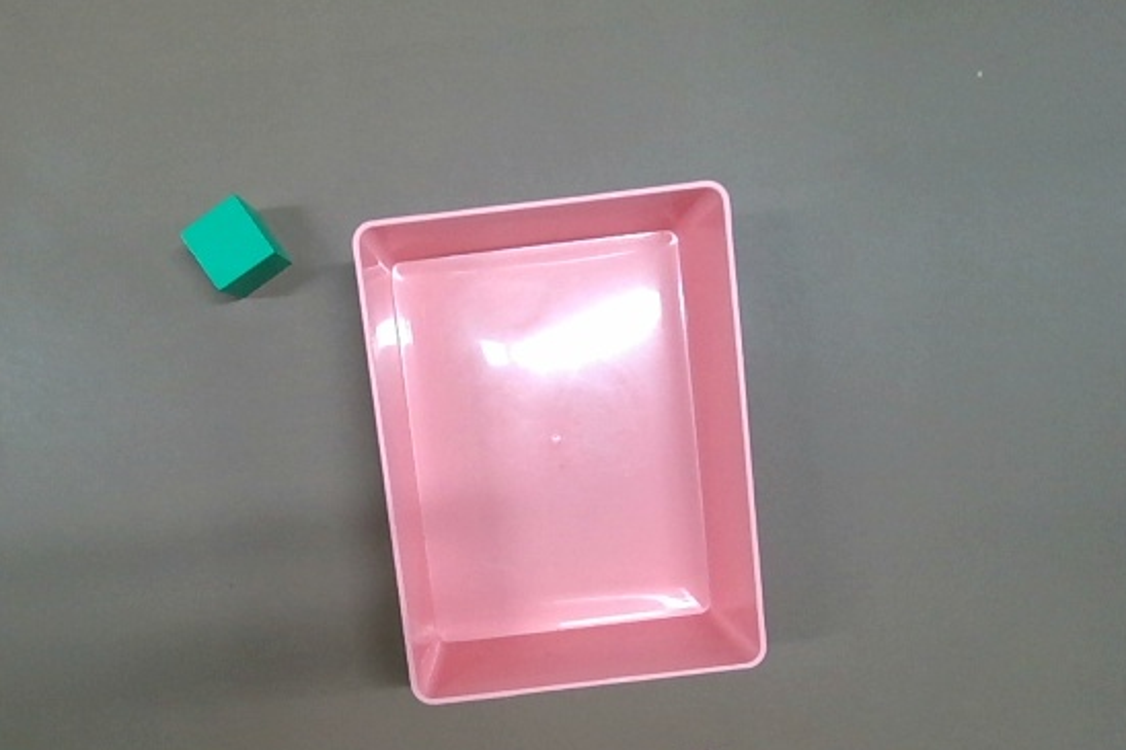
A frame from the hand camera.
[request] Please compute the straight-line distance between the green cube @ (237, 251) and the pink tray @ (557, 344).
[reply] approximately 23.7 cm
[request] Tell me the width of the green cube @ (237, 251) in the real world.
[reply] approximately 5.3 cm
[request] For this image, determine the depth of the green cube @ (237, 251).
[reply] approximately 54.5 cm
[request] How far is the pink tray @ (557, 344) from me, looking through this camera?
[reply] approximately 59.8 cm
